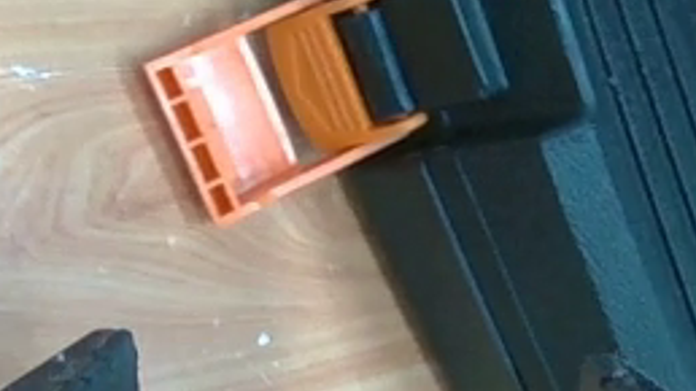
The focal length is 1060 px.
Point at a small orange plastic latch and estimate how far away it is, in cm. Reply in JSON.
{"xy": [214, 93], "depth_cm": 21.4}
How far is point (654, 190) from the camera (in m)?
0.217
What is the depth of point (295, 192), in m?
0.237
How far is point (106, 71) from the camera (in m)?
0.207
